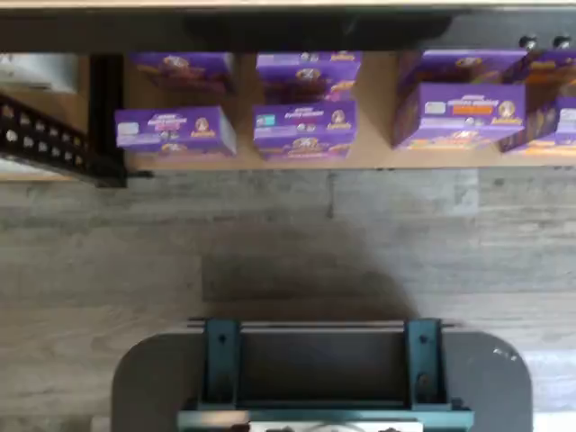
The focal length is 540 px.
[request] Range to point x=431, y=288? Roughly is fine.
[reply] 101 centimeters.
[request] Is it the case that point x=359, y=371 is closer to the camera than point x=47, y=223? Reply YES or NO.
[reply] YES.
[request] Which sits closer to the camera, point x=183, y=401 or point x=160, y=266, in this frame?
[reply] Point x=183, y=401.
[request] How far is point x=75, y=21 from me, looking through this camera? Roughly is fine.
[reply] 29 centimeters.
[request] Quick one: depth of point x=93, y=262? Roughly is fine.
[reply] 103 centimeters.
